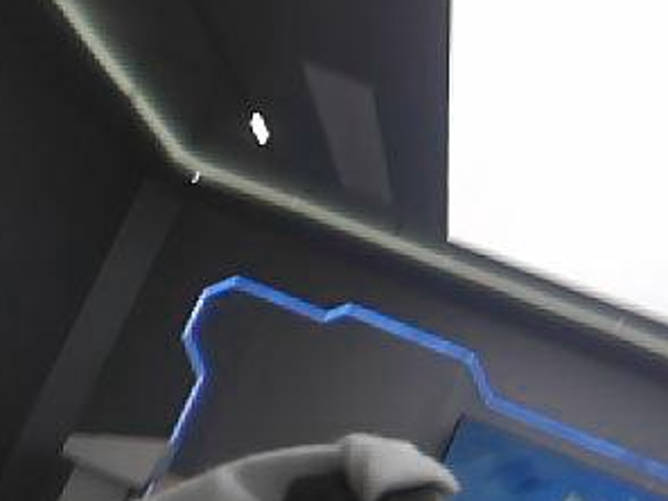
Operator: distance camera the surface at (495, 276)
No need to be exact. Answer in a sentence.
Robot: Looking through the camera, the surface at (495, 276) is about 39 in away.
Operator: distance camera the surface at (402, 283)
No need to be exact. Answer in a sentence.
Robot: Looking through the camera, the surface at (402, 283) is about 41 in away.
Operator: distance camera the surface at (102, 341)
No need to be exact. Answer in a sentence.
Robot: Looking through the camera, the surface at (102, 341) is about 44 in away.
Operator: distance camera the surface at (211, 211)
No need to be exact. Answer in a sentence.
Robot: Looking through the camera, the surface at (211, 211) is about 45 in away.
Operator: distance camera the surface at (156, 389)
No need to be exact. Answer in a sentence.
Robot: Looking through the camera, the surface at (156, 389) is about 43 in away.
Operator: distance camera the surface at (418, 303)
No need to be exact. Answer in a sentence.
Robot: Looking through the camera, the surface at (418, 303) is about 40 in away.
